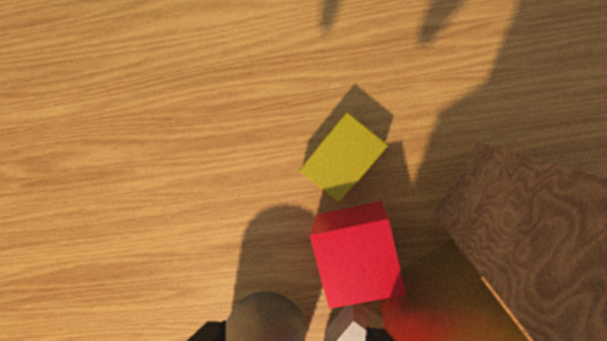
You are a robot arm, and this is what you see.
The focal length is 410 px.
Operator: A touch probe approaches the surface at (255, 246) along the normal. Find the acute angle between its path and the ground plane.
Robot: 90 deg
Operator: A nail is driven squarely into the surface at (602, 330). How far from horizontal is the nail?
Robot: 0 deg
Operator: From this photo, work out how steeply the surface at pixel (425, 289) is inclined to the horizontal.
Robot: 90 deg
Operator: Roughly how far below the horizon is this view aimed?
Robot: 79 deg
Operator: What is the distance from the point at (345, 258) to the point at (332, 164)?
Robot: 6 cm
